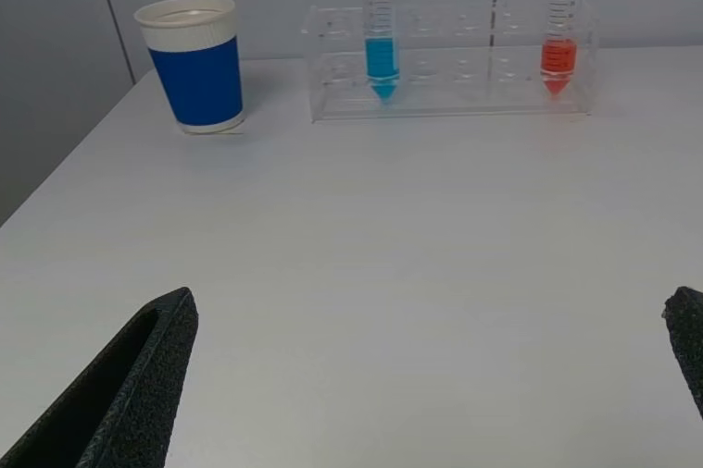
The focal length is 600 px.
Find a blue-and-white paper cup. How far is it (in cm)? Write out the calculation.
Pixel: (188, 23)
Edge pixels: (156, 68), (238, 61)
Apparent span = √((238 - 156)² + (68 - 61)²) = 82 px
Real span ≈ 6.5 cm
Depth = focal length × real span / apparent span = 600 × 6.5 / 82 = 47.6 cm
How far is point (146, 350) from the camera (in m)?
0.097
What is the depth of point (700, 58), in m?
0.611
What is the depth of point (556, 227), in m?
0.377
